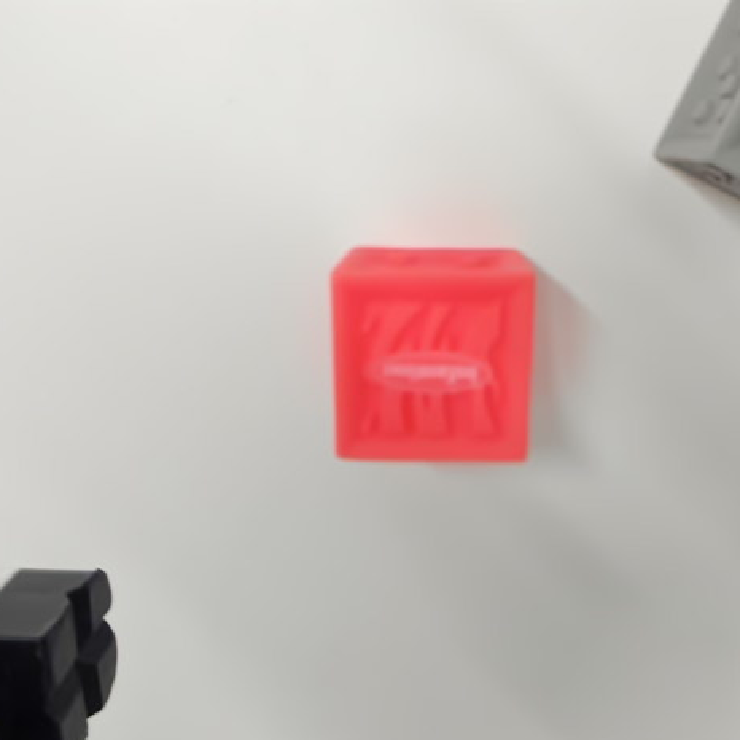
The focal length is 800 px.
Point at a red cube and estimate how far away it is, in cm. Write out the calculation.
Pixel: (433, 325)
Opposite edges: (334, 354), (530, 354)
Apparent size = 530 - 334 = 196 px
Actual size ~ 5.2 cm
Depth = focal length * actual size / apparent size = 800 * 5.2 / 196 = 21.2 cm
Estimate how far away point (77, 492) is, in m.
0.281
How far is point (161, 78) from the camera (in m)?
0.245
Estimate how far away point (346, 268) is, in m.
0.215
